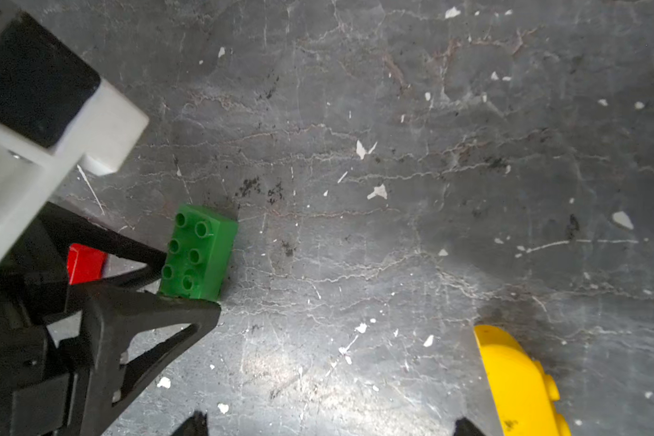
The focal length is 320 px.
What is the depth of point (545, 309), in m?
0.154
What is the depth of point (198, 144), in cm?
21.2
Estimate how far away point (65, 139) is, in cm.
11.0
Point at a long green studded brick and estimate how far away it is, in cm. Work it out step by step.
Location: (199, 248)
Edge pixels: (168, 247), (227, 261)
Size in pixels = √((227 - 168)² + (261 - 247)²) = 61 px
Actual size ≈ 3.6 cm
Distance from the camera = focal length × actual size / size in pixels = 320 × 3.6 / 61 = 18.9 cm
